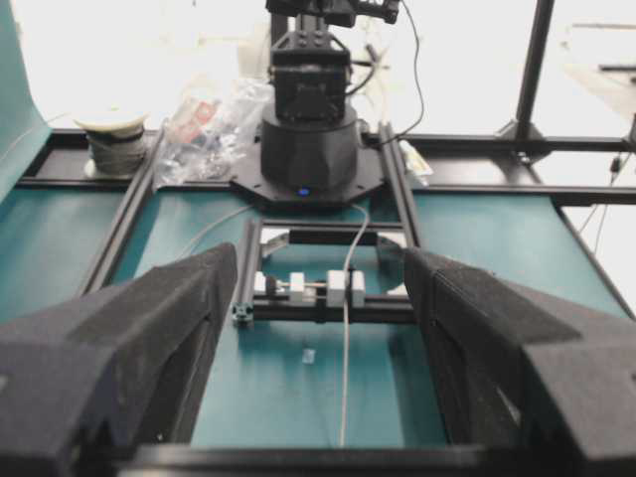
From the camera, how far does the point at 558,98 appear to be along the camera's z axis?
1180 millimetres

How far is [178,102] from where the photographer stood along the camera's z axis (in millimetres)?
961

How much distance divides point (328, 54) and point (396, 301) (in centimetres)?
29.9

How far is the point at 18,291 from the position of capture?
2.057 ft

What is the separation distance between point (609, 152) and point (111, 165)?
712mm

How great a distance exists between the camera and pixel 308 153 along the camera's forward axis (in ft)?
2.457

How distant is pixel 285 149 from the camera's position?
0.755 metres

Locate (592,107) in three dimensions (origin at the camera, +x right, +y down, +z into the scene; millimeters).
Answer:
(514, -228, 1135)

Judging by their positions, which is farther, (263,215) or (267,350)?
(263,215)

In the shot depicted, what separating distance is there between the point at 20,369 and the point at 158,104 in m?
0.987

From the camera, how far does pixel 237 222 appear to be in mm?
750

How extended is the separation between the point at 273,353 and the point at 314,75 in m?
0.328

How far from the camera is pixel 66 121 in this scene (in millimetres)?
1007

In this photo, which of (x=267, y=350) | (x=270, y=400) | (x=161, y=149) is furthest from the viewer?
(x=161, y=149)

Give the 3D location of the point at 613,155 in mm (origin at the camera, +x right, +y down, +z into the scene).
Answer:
(453, -116, 931)

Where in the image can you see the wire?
(346,368)

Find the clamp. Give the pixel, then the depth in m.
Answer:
[338,288], 0.559 m

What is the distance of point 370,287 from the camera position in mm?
638

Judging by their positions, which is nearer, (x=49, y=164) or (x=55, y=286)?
(x=55, y=286)
